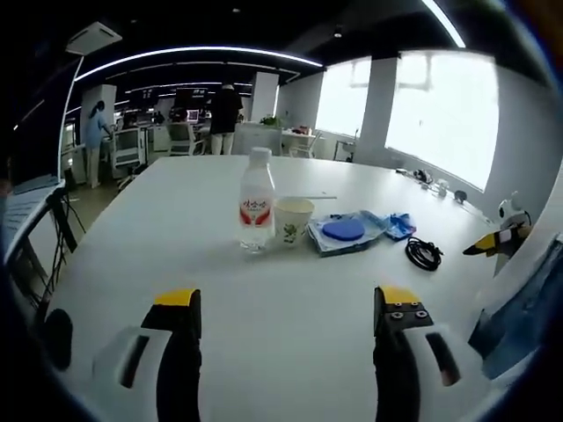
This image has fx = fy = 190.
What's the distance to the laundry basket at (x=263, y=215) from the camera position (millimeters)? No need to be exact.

I can't tell, because I don't see any laundry basket.

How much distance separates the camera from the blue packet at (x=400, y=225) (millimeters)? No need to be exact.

It's 467 mm away.

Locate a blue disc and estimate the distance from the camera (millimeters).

(x=344, y=232), 392 mm

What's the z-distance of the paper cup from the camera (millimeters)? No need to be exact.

It's roughly 314 mm from the lens.

